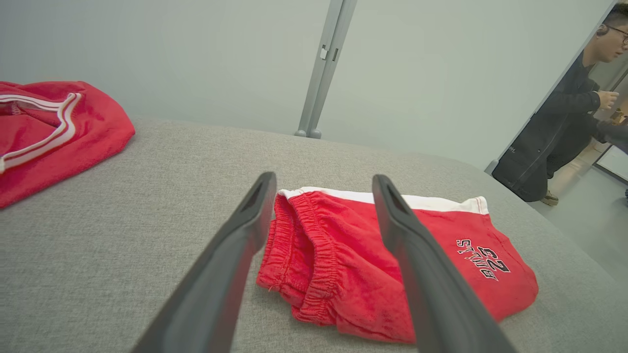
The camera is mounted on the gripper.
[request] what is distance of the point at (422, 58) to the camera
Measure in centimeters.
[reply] I'd say 71.6 centimeters.
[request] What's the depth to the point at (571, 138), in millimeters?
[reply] The point at (571, 138) sits about 1195 millimeters away.
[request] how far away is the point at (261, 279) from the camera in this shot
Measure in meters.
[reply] Roughly 0.171 meters.
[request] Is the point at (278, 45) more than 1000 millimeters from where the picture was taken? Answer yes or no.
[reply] No.
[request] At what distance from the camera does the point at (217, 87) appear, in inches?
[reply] That's 24.4 inches.
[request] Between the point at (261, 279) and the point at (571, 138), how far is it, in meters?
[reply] Roughly 1.756 meters in a straight line.
